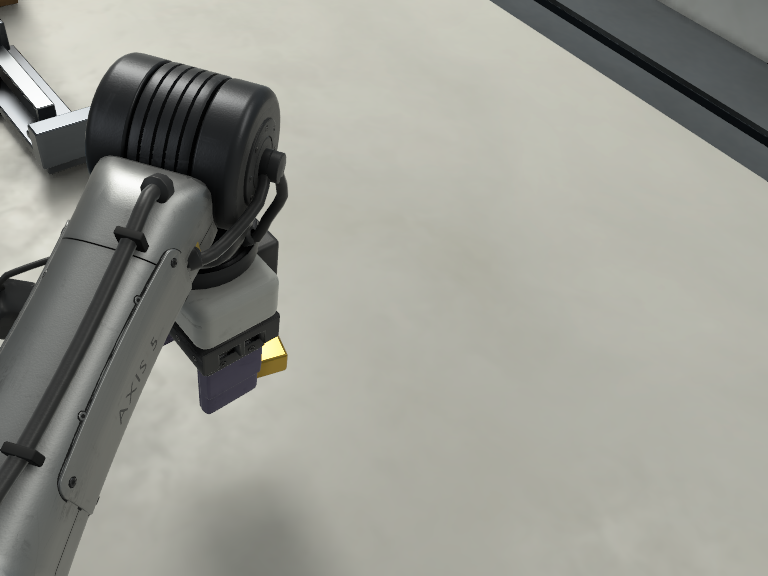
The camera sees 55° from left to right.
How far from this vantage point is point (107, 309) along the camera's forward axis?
28.1 centimetres

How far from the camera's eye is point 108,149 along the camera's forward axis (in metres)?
0.326

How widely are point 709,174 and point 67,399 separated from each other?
0.854 metres

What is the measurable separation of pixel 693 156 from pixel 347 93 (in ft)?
1.475

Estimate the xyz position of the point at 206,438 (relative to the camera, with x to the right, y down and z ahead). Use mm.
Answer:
(-139, 118, 572)

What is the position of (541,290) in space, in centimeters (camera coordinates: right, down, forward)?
(15.9, 0.3, 73.6)

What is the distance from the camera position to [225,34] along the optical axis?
96.1 centimetres

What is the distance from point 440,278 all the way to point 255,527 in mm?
306

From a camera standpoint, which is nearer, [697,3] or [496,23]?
[496,23]

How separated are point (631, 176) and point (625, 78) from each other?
6.403 feet

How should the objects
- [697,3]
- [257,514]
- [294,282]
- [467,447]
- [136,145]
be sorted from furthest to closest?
1. [697,3]
2. [294,282]
3. [467,447]
4. [257,514]
5. [136,145]

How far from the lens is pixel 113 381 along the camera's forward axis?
0.925ft

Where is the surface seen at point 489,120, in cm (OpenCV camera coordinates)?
(13.3, -21.1, 92.2)

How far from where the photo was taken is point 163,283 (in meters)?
0.304

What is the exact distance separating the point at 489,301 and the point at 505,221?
123mm

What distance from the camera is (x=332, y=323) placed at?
668mm

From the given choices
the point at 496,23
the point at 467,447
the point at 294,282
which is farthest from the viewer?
the point at 496,23

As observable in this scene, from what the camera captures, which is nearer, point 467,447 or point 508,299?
point 467,447

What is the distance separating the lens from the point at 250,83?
0.341 m

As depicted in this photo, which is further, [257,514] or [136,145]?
[257,514]

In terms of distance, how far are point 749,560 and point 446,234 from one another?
0.400 m

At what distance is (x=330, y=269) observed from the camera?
712 mm

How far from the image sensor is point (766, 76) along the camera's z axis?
2.822 meters
